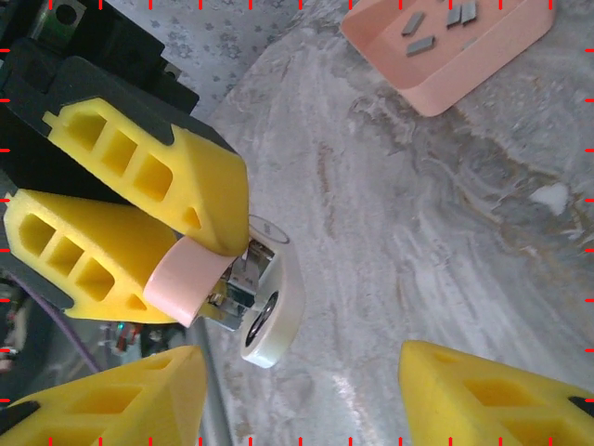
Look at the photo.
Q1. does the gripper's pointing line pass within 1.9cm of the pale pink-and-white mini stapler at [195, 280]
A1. No.

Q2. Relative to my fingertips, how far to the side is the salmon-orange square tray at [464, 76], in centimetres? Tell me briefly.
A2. I'd say 12.9cm right.

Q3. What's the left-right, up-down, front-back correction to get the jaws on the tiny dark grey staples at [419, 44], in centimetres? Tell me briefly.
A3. It needs 11.9cm right, 8.0cm up and 32.2cm forward.

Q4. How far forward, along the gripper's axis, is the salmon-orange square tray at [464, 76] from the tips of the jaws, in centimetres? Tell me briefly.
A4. 23.1cm.

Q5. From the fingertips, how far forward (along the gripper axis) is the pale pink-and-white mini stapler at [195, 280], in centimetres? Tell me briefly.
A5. Close to 1.0cm.

